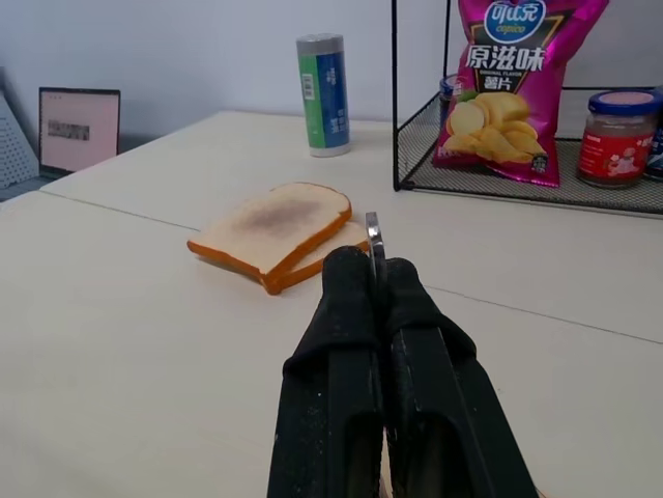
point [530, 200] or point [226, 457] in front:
point [226, 457]
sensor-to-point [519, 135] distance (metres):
0.42
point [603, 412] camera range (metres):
0.21
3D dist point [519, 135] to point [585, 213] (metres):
0.10
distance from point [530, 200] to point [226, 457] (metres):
0.36
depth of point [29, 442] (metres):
0.23
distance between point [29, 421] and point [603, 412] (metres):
0.33
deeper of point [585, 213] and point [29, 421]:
point [585, 213]
